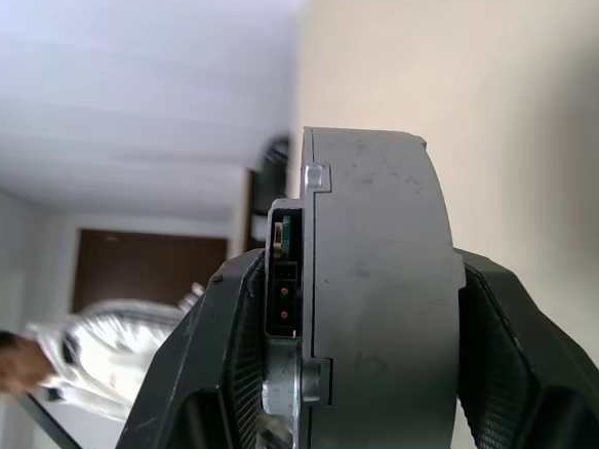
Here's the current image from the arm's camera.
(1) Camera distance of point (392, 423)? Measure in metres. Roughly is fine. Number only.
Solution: 0.07
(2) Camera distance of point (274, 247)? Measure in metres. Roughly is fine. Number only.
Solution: 0.09
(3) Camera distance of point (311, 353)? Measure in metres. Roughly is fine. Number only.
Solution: 0.07
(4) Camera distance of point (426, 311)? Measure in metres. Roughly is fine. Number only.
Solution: 0.07
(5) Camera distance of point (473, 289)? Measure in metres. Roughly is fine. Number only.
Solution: 0.08
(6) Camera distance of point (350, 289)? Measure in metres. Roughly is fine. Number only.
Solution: 0.07
